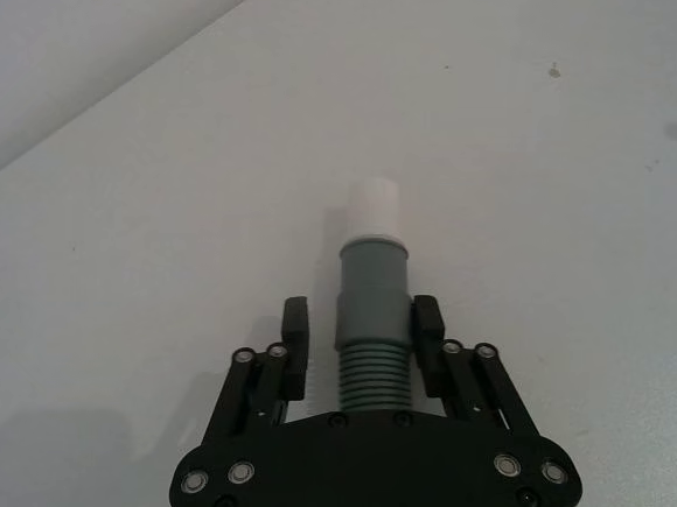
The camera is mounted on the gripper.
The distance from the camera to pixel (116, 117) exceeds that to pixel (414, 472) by 11.4 centimeters.
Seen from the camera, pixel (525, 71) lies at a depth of 21.9 centimeters.
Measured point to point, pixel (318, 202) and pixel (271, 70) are 7.9 centimeters apart.
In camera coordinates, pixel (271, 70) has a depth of 22.0 centimeters.
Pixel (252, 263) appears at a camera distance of 17.3 centimeters.
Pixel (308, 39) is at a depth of 23.1 centimeters.
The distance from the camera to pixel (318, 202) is 18.5 centimeters.
